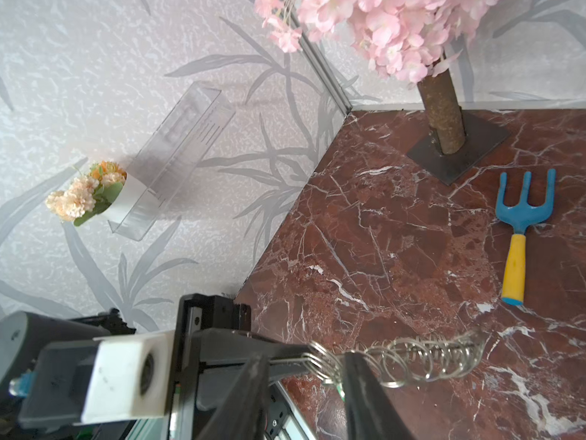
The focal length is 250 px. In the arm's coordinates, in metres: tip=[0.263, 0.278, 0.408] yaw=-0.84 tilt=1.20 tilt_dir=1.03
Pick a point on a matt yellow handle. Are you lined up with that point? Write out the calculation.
Matt yellow handle: at (514, 278)
Where the gripper would land if lowered vertically: (478, 404)
Error right in the picture ≈ 0.100 m
Error up in the picture ≈ 0.141 m
Picture right, in the arm's axes = (cos(yaw), sin(yaw)) = (cos(-0.84), sin(-0.84)) = (0.667, -0.745)
Picture up, in the arm's axes = (-sin(yaw), cos(yaw)) = (0.745, 0.667)
Move = error right · picture right + error up · picture up = 0.100 · (0.667, -0.745) + 0.141 · (0.745, 0.667) = (0.172, 0.020) m
Target = tip + move = (0.263, 0.278) + (0.172, 0.020) = (0.435, 0.298) m
Distance to move = √(0.172² + 0.020²) = 0.173 m
Lined up (within 0.02 m)? 0.173 ≥ 0.02, so no
